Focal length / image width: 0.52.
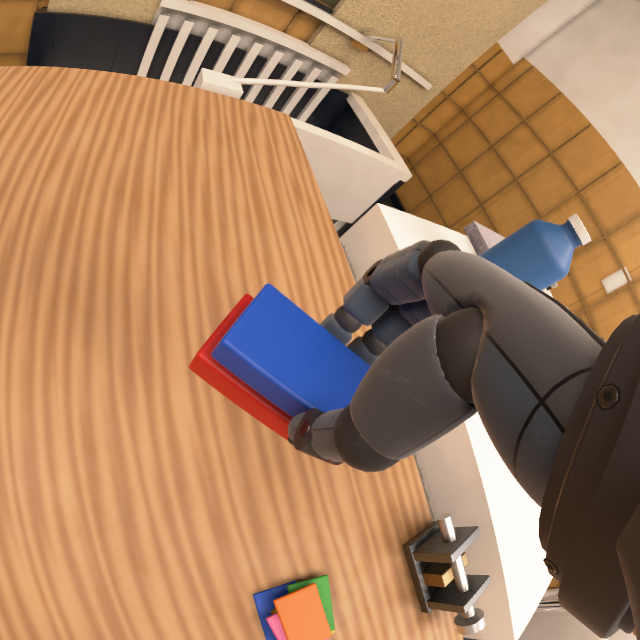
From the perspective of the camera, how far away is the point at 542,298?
6.2 centimetres

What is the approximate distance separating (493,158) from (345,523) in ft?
7.440

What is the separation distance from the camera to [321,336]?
0.152 m

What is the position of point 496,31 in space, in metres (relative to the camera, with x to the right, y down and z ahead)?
(1.035, -1.692, 1.208)

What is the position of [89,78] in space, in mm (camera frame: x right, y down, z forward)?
(-329, -344, 299)

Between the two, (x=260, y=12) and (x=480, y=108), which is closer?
(x=260, y=12)

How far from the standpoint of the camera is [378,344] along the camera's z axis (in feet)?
0.523

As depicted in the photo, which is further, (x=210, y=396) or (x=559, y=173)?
(x=559, y=173)

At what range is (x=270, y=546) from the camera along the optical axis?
0.723 feet

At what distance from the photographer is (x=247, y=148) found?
1.368 ft

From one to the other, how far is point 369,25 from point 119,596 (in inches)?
78.14

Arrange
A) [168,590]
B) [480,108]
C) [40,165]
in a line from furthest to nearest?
[480,108], [40,165], [168,590]

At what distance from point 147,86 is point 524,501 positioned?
82.7 cm

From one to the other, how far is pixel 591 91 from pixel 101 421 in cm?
250.2

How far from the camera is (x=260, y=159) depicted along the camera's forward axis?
1.384 ft

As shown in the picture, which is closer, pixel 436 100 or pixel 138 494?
pixel 138 494

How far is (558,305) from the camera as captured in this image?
64 mm

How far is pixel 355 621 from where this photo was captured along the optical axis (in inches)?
8.61

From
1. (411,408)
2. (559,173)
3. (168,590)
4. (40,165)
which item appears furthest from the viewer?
(559,173)

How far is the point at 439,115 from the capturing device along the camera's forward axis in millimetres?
1952

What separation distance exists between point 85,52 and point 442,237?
1626mm

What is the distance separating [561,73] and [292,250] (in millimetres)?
2342

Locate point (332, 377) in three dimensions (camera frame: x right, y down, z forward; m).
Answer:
(0.006, 0.025, 0.145)
